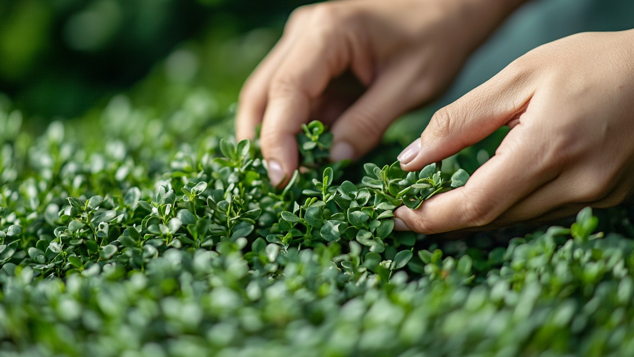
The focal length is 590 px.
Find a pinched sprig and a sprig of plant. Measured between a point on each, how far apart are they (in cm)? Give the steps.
Pinched sprig: pixel (410, 183), depth ~ 26.9 cm
Sprig of plant: pixel (314, 144), depth ~ 30.4 cm
Gap across the image ~ 4.8 cm
Depth gap = 30.4 - 26.9 = 3.5 cm
Distance = sqrt(gap across the image**2 + depth gap**2) = sqrt(4.8**2 + 3.5**2) = 5.9 cm
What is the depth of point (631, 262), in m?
0.235
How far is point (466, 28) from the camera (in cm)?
41.0
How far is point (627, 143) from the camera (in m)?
0.262
